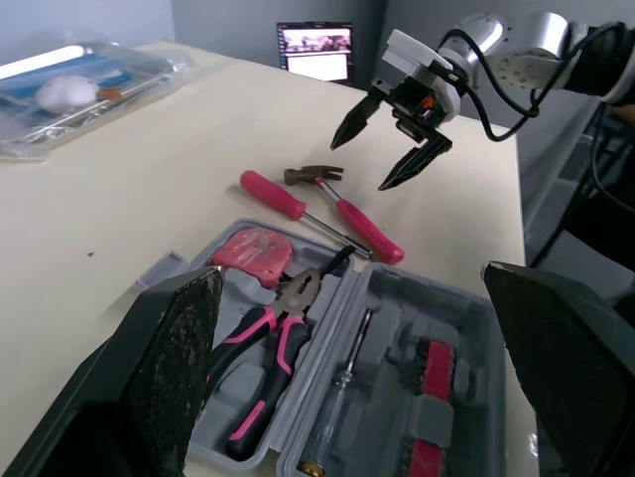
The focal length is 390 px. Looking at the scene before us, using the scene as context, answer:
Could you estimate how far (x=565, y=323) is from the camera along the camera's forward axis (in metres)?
0.070

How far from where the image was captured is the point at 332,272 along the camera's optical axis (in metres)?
0.327

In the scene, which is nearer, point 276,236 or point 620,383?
point 620,383

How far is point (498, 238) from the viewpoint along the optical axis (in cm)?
41.7

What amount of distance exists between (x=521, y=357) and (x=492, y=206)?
0.425 metres

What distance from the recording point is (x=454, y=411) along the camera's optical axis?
0.807ft

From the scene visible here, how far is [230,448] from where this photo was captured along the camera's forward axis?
0.214 metres

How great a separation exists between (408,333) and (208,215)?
22.5 cm

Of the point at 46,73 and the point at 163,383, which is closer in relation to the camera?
the point at 163,383

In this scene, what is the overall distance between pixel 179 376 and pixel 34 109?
0.588 metres

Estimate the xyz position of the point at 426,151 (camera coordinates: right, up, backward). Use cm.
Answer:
(10.5, 8.7, -37.9)

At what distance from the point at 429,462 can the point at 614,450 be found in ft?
0.584

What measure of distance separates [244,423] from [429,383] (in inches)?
4.65

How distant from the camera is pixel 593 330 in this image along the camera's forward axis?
0.209ft

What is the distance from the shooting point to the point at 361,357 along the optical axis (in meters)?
0.269

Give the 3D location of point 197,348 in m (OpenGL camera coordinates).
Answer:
(-0.026, -0.023, -0.083)

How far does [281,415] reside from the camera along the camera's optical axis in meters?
0.227

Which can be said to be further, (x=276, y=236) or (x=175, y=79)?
(x=175, y=79)

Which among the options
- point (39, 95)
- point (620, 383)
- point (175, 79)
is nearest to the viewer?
point (620, 383)

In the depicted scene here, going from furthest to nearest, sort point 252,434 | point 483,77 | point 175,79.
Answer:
point 175,79
point 483,77
point 252,434

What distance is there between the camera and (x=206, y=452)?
0.215 meters

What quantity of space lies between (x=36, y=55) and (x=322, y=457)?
30.32 inches

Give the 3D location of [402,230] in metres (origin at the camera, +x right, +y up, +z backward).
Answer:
(0.088, 0.011, -0.411)
